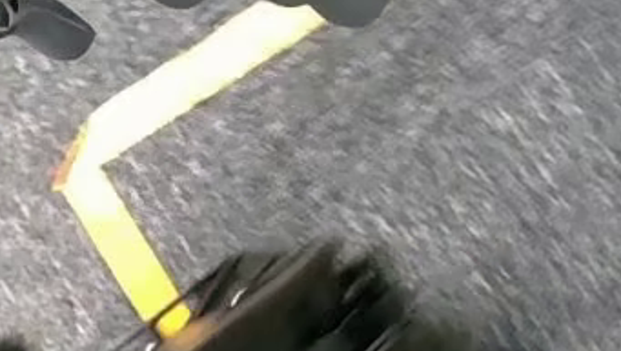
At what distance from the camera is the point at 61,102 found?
23.67 inches

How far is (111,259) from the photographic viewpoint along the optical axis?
23.88 inches

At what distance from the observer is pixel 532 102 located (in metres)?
0.567

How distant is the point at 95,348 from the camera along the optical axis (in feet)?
2.011

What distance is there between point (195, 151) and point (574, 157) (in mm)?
263

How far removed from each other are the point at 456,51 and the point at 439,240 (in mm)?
132

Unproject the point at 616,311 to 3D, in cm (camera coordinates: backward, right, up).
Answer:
(-57.1, 20.2, -9.3)

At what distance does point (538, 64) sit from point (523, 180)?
0.259ft

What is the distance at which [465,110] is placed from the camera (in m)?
0.572

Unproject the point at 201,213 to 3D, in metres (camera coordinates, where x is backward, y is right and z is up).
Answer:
(-0.596, -0.085, -0.029)

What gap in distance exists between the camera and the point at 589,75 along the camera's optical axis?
1.842ft

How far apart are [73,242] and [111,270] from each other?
3.8 centimetres

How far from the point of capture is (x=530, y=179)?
571mm

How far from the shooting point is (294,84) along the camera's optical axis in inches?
22.92

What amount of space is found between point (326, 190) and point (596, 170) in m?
0.179

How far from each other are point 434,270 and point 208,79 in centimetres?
21.4

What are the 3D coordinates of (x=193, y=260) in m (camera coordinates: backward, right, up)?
(-0.600, -0.091, -0.066)

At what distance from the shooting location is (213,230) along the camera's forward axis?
596 millimetres
